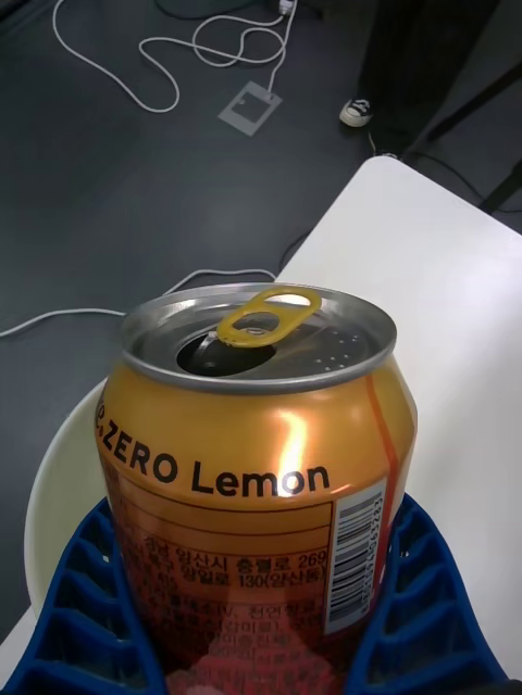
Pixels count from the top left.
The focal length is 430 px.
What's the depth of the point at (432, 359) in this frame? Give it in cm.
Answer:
55.1 cm.
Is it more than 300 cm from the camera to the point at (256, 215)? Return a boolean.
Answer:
False
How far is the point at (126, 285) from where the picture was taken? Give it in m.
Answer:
1.361 m.
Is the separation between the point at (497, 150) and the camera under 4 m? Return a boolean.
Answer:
True
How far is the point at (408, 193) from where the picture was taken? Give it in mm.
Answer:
638 mm.
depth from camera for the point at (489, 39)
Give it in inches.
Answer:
75.8 in.
